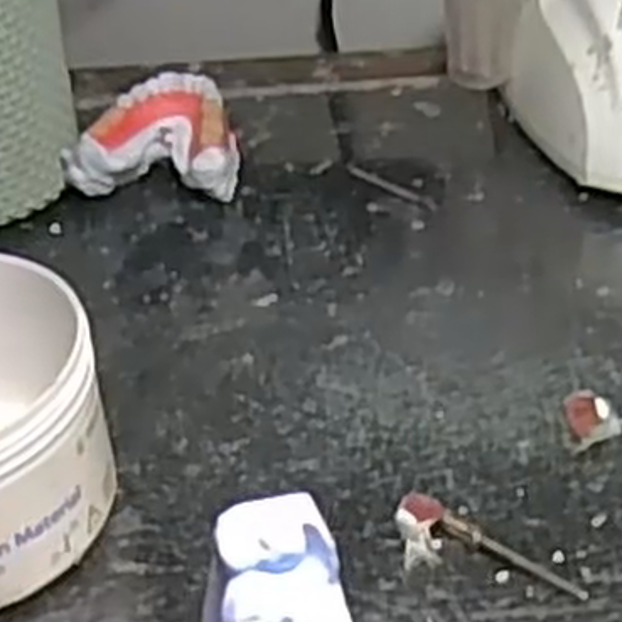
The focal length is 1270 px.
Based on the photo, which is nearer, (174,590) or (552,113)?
(174,590)

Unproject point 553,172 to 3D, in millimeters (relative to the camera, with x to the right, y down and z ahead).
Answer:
(96, -54, 506)

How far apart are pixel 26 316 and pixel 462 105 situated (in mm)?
234

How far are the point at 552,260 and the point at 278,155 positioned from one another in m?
0.131

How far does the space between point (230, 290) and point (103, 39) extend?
0.687 feet

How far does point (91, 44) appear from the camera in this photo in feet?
2.008

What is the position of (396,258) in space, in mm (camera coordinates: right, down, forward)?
(31, -19, 465)

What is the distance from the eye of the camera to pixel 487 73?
519 mm

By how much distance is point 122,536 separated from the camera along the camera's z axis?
0.363 m

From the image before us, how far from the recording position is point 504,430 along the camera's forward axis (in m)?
0.389

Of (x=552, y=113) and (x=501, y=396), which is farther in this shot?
(x=552, y=113)

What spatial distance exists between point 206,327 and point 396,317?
0.216 feet

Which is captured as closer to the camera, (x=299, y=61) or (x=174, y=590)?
(x=174, y=590)

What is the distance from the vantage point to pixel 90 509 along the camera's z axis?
0.350 m

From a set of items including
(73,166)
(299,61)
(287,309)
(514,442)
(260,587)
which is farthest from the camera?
(299,61)

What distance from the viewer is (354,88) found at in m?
0.582

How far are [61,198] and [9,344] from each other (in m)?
0.113

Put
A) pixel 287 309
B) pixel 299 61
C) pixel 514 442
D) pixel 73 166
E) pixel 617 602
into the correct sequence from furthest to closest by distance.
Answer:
pixel 299 61
pixel 73 166
pixel 287 309
pixel 514 442
pixel 617 602

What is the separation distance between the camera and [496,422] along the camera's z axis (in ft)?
1.287

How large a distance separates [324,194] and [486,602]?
0.702ft

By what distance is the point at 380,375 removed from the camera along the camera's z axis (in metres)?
0.413

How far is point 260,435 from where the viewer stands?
1.295ft

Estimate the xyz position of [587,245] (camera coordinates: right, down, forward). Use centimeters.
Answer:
(10.1, -2.4, 46.5)
